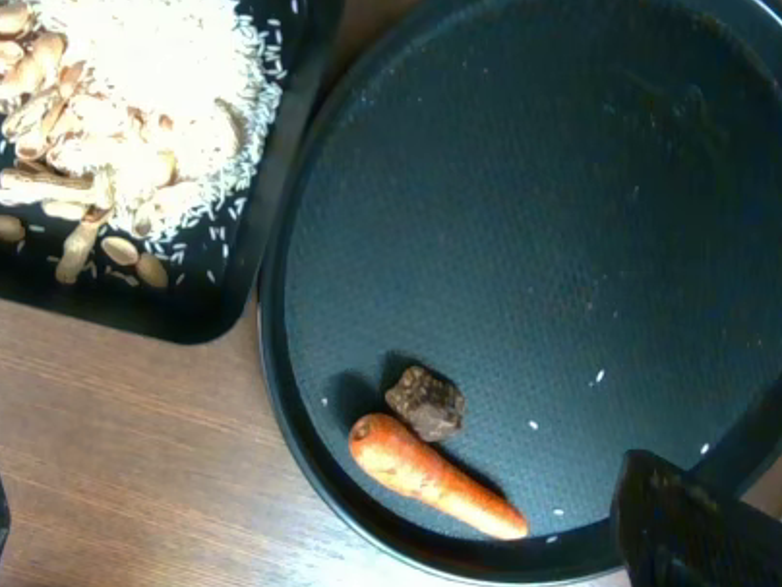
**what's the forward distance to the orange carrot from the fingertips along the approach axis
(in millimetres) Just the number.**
187

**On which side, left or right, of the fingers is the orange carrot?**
right

